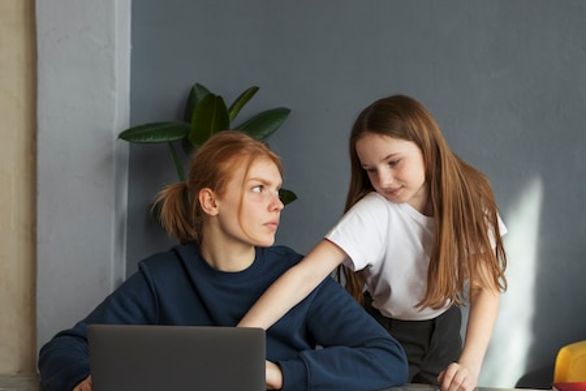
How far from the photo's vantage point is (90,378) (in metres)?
1.68

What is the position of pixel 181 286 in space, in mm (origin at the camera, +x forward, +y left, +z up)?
(2030, 240, -195)

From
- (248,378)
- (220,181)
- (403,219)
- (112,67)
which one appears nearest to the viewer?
(248,378)

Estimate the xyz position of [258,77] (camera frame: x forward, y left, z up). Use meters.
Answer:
(3.43, 0.12, 0.43)

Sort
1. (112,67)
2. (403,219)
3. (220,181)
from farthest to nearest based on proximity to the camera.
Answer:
(112,67) > (403,219) > (220,181)

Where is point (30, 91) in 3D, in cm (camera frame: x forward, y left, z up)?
(348, 96, 38)

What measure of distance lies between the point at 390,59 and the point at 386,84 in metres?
0.09

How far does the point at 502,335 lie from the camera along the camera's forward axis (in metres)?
3.40

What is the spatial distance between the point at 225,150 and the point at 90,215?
141 centimetres

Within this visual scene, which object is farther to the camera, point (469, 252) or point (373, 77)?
point (373, 77)

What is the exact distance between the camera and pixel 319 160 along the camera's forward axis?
3.43 m

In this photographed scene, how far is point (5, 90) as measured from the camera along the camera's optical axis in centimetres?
349

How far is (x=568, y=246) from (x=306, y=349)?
168 cm

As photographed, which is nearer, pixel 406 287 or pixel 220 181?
pixel 220 181

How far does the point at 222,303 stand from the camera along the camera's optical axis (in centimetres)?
201

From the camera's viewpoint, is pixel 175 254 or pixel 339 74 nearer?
pixel 175 254

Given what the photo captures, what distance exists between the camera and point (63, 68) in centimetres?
332

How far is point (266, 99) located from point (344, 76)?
29 centimetres

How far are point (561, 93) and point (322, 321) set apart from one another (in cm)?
169

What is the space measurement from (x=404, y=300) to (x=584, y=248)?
110 centimetres

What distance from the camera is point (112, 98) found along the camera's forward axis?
3.31m

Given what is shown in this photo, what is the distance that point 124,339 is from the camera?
4.95 ft

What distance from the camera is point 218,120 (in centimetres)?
315
